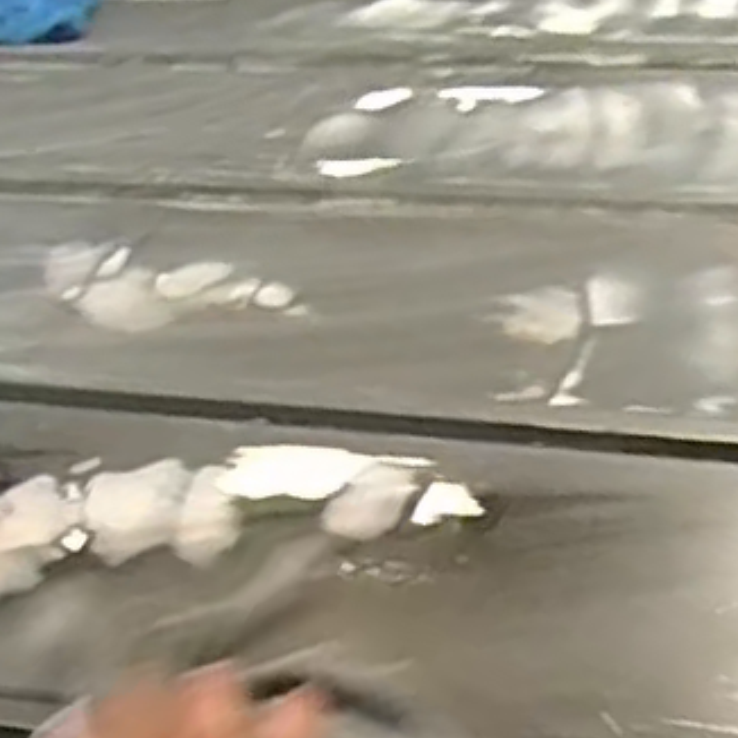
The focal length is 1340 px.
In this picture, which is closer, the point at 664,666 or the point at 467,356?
the point at 664,666

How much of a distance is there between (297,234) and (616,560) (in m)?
0.36

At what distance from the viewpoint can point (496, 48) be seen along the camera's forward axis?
108.4cm

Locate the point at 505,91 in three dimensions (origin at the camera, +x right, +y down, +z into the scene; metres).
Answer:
(0.106, -0.214, 1.025)

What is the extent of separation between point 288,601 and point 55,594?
0.11 metres

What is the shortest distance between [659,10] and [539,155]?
0.945ft

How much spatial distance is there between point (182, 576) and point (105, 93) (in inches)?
22.51

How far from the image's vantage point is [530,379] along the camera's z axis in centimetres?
72.7

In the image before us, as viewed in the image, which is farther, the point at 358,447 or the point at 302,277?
the point at 302,277

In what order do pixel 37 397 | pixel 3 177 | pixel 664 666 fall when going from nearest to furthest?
1. pixel 664 666
2. pixel 37 397
3. pixel 3 177

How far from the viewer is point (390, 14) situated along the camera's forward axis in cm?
119.5

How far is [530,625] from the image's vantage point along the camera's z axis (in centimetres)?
59.4

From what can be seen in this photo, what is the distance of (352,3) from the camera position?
1223mm

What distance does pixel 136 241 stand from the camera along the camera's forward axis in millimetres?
916

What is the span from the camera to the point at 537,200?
0.87m

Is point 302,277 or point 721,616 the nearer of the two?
point 721,616

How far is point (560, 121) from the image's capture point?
96.9cm

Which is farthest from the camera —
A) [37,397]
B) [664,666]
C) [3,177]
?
[3,177]

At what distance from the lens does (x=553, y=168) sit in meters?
0.91

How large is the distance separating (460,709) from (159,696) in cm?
12.6

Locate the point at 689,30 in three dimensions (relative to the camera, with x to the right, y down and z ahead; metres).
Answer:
(0.262, -0.278, 1.073)

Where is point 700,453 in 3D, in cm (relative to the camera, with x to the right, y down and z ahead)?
(16.6, 4.2, 65.6)

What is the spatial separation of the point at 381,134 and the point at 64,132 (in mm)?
256
